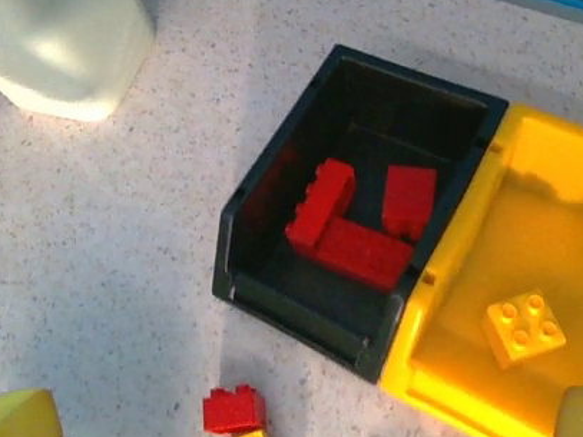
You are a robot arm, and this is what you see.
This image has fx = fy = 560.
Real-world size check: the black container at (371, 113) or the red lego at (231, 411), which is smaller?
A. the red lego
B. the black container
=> A.
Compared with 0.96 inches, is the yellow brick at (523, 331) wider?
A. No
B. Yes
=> B.
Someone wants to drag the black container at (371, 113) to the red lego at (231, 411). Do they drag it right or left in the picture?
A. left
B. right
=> A.
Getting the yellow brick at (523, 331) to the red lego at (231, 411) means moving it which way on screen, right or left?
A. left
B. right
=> A.
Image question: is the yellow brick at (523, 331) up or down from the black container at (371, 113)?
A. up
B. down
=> B.
